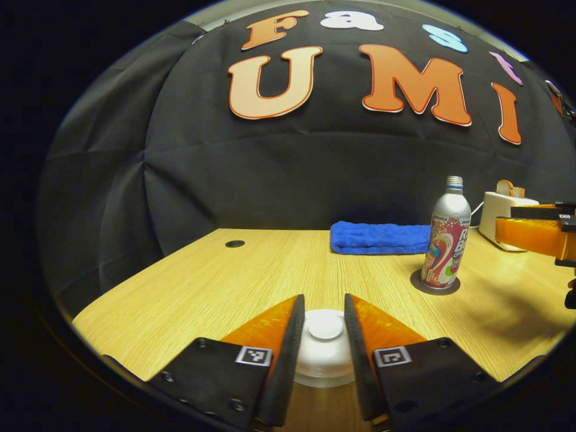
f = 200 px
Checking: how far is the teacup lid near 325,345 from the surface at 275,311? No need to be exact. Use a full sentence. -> The direct distance between the teacup lid near 325,345 and the surface at 275,311 works out to 45 mm.
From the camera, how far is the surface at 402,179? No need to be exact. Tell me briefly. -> The surface at 402,179 is at a depth of 476 mm.
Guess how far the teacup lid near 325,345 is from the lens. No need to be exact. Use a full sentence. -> In camera coordinates, the teacup lid near 325,345 has a depth of 101 mm.
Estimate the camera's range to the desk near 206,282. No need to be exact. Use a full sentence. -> Measured from the camera, the desk near 206,282 is 321 mm away.
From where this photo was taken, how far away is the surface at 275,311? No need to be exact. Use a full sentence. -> Looking through the camera, the surface at 275,311 is about 122 mm away.
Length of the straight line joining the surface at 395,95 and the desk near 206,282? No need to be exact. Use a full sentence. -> The surface at 395,95 and the desk near 206,282 sit about 689 mm from each other.
